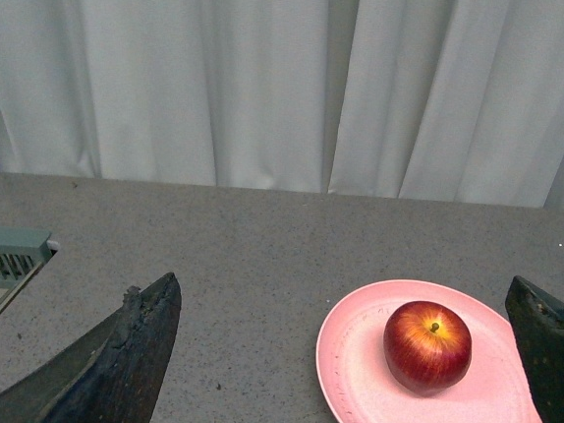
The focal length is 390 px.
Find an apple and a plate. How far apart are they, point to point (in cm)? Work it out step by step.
Apple: pixel (427, 342), depth ~ 34.4 cm
Plate: pixel (484, 411), depth ~ 36.1 cm
Offset in the image plane ~ 9.2 cm
Depth offset = 36.1 - 34.4 = 1.7 cm
Distance = sqrt(offset in the image plane**2 + depth offset**2) = sqrt(9.2**2 + 1.7**2) = 9.4 cm
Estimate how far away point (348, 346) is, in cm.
41.3
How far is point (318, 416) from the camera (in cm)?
35.7
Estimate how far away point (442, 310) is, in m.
0.38
